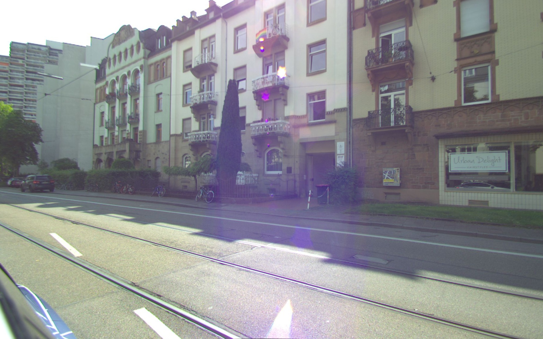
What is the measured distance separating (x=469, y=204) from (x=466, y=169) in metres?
1.71

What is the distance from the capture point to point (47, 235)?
281 inches

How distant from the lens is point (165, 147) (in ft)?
101

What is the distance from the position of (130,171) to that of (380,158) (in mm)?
22125

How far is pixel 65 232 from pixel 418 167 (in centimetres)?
1609

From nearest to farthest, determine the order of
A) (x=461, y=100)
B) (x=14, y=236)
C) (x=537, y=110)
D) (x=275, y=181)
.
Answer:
(x=14, y=236), (x=537, y=110), (x=461, y=100), (x=275, y=181)

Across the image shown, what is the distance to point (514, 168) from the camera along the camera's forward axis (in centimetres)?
1315

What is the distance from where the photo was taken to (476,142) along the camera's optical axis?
14071mm

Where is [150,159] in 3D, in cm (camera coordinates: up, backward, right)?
(103, -3262, -1352)

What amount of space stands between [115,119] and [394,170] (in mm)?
35198

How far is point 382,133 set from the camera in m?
16.8

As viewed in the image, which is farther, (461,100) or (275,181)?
(275,181)

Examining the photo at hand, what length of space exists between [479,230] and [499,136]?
25.1 ft

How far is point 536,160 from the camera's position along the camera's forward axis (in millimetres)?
16817

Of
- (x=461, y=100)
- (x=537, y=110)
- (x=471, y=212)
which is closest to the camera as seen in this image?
(x=471, y=212)

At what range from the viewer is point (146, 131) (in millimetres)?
33203

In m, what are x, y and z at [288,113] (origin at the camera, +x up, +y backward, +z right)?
(3.92, -20.67, 1.56)

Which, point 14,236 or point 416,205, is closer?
point 14,236

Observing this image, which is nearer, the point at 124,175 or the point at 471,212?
the point at 471,212

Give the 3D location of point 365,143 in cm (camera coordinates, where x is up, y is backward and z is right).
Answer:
(151, -1753, 608)

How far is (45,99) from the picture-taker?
61.1 m

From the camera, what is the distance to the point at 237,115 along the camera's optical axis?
17.6m

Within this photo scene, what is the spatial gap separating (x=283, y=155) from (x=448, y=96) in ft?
34.3
